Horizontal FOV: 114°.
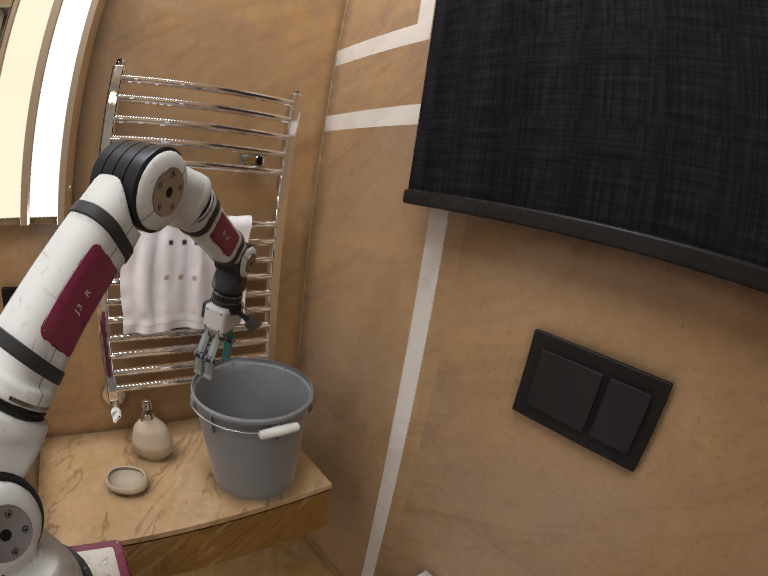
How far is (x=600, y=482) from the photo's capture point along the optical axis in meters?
0.496

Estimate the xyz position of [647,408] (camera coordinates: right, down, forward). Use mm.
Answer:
(370, 169, 439)

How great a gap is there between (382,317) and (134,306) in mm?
583

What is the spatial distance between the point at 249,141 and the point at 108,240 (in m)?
0.706

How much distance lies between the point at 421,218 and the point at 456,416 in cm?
40.6

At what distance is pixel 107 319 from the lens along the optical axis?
73.1 cm

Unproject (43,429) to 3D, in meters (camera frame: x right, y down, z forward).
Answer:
(-0.319, 0.132, 0.246)

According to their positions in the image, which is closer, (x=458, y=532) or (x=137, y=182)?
(x=137, y=182)

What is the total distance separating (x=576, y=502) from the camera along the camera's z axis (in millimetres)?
525

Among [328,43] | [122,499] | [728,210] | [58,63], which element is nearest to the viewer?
[728,210]

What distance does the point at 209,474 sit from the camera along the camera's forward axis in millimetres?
825

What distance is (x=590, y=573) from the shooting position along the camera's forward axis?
0.484 m

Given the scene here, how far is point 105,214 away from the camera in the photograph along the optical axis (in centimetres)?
30.8

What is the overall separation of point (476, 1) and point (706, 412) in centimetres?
76.6

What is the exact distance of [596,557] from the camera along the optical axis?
0.481 m

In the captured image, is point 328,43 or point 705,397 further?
point 328,43

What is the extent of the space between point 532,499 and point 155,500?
31.68 inches

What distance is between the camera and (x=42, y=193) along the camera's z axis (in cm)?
54.0

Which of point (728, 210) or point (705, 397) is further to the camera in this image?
point (705, 397)

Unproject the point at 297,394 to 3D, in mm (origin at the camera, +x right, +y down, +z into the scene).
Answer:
(-213, 262, 913)

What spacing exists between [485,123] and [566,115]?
0.479 ft

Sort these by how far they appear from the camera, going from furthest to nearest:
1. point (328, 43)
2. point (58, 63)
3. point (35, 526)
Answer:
point (328, 43) > point (58, 63) > point (35, 526)

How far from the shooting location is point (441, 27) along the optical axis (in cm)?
63.2
